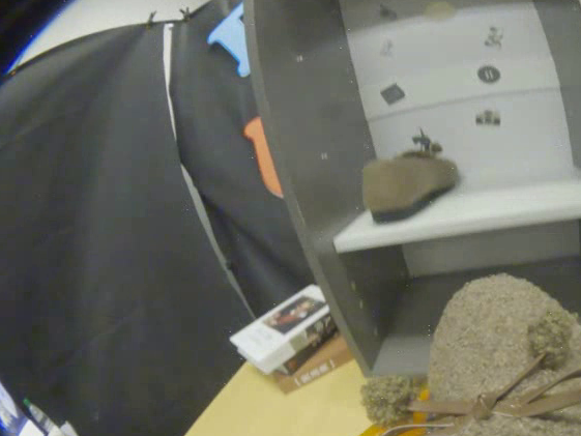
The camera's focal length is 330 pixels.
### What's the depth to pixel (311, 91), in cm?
45.0 centimeters

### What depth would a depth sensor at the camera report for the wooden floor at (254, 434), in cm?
52.6 centimeters

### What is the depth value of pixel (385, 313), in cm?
52.1 centimeters

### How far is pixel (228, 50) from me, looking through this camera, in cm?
92.2 centimeters

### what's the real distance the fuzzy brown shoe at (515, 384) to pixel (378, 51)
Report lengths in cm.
64.4 centimeters

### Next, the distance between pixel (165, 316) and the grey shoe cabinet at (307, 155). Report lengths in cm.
75.3 centimeters

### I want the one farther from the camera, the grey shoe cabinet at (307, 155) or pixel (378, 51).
pixel (378, 51)

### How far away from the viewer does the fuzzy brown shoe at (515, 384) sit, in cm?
8.0 centimeters

